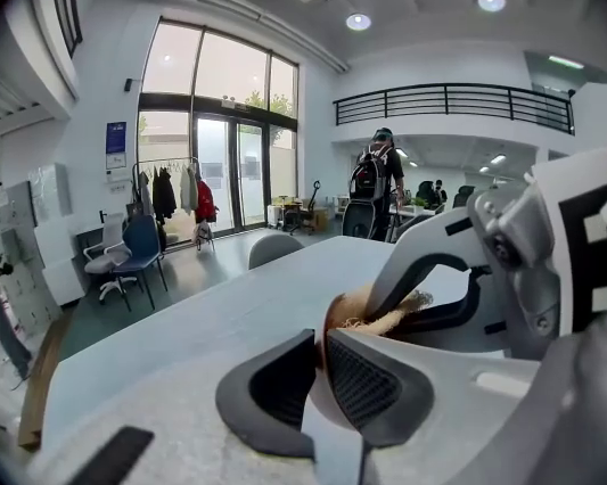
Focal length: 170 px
Operator: How far is the surface at x=322, y=178 from me, looking through this camera? (Unit: m) Round it. Number only.
Robot: 4.5
Operator: Find the distance between the surface at x=334, y=180 and the camera. (Unit: m) Round it. Number only.
Robot: 4.8
Operator: The surface at x=205, y=295 — depth? (Unit: m) Round it. Number only.
Robot: 0.4
Operator: How far away from the viewer does the surface at x=288, y=89 sit? (Unit: m) Round it. Number only.
Robot: 3.6
